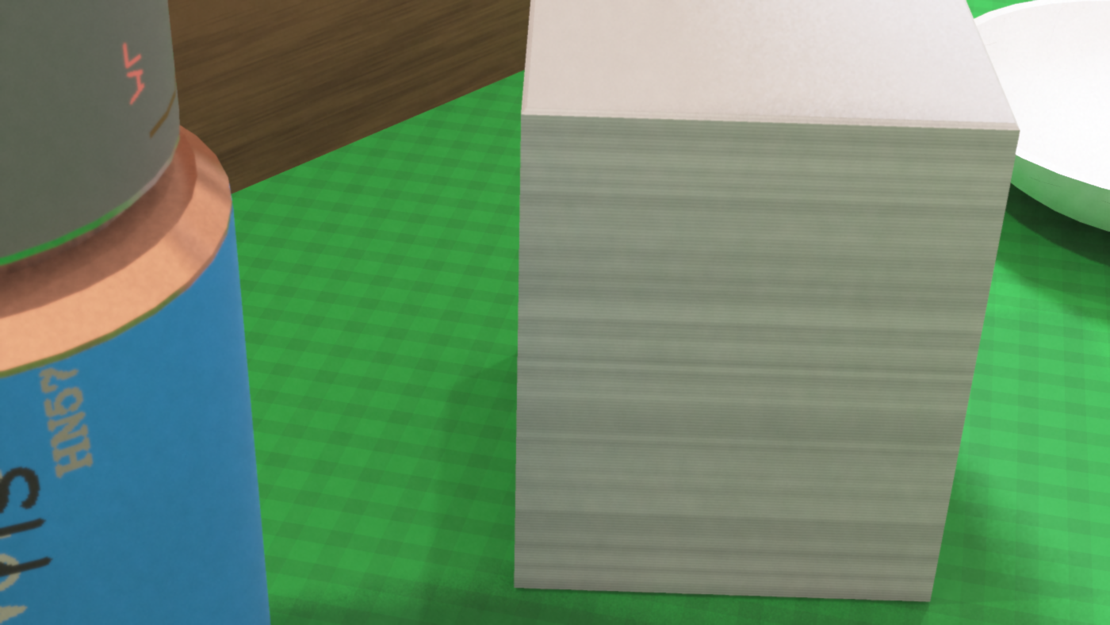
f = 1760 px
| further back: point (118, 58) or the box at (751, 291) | The box at (751, 291) |
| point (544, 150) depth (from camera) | 0.271 meters |
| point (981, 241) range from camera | 0.278 meters |
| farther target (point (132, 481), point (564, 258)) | Point (564, 258) |
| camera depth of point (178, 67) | 0.410 meters |
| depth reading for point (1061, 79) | 0.480 meters |
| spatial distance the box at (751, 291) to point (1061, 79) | 0.231 meters |
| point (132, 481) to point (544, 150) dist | 0.088 meters |
